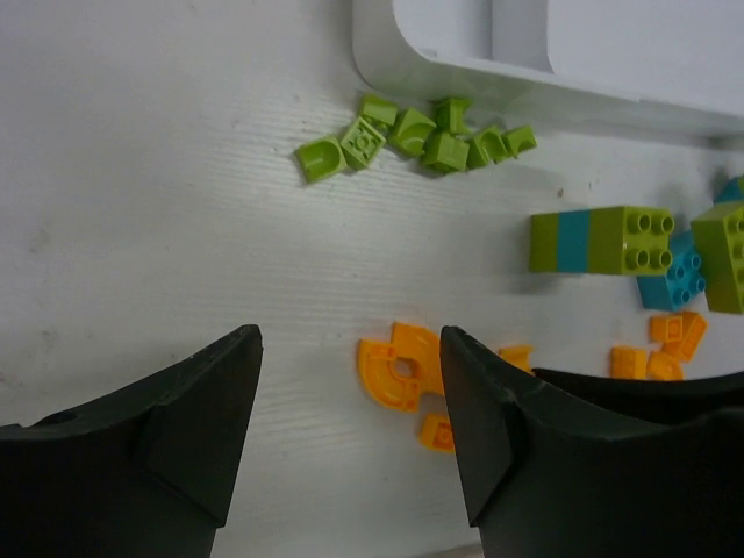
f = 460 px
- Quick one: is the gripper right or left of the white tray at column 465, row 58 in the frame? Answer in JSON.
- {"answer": "left"}
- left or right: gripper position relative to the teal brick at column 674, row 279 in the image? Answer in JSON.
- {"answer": "left"}
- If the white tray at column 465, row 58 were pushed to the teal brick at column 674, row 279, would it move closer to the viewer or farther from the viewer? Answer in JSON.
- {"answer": "farther"}
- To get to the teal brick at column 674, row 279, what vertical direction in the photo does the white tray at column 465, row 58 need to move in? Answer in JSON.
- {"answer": "down"}
